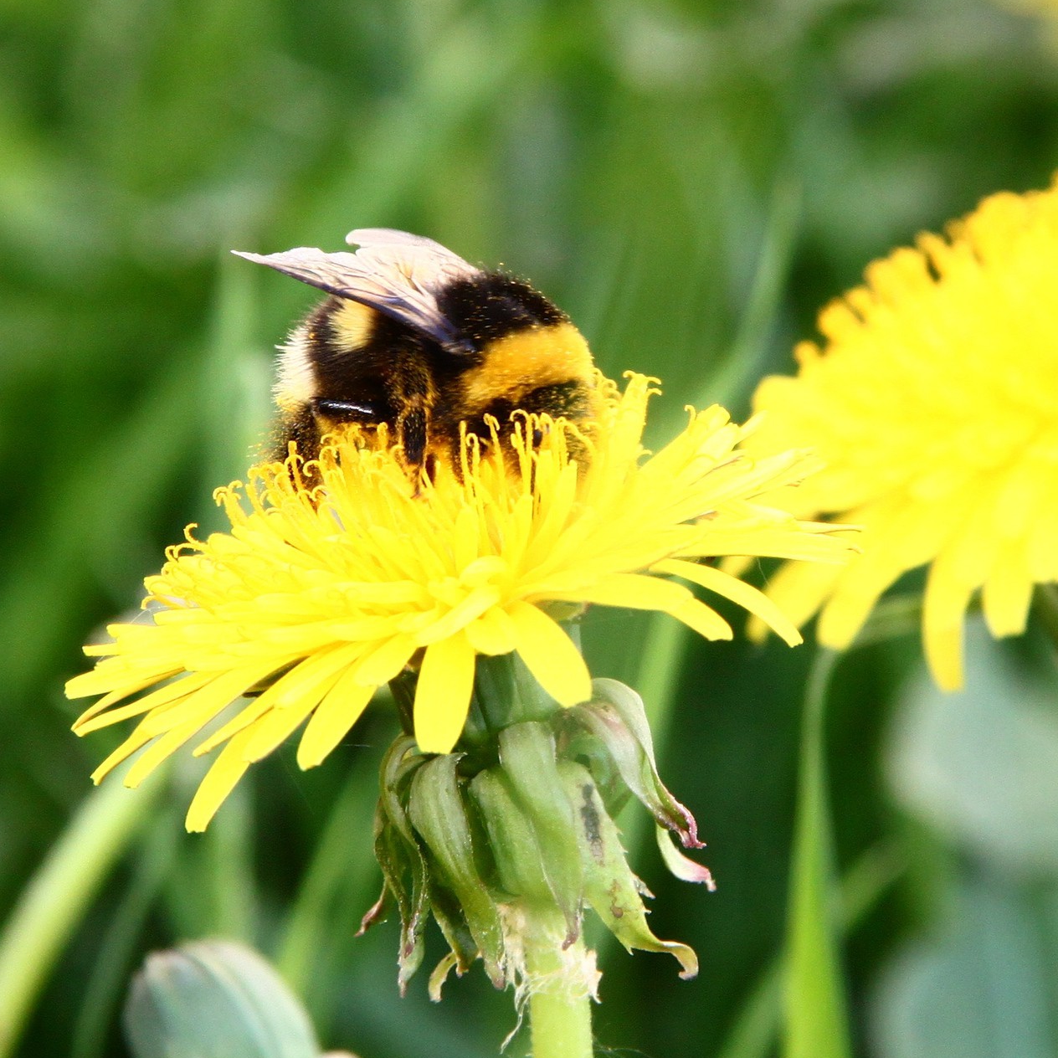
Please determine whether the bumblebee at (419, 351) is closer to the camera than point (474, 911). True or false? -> false
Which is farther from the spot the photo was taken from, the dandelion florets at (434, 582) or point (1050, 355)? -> point (1050, 355)
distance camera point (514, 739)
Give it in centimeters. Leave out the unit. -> 15.8
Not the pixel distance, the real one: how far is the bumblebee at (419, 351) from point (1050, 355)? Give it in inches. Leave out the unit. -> 1.4
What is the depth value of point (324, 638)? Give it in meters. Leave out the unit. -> 0.157
